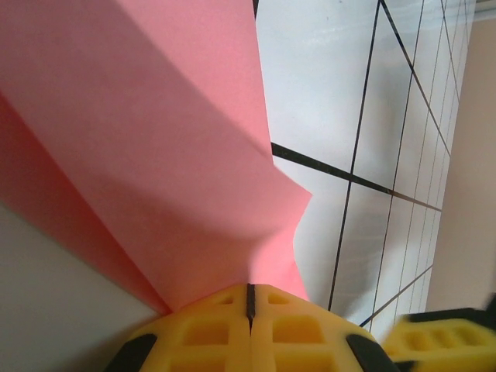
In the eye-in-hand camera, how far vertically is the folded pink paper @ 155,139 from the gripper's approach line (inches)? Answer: 2.0 in up
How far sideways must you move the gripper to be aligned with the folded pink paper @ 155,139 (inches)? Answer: 0.8 in left
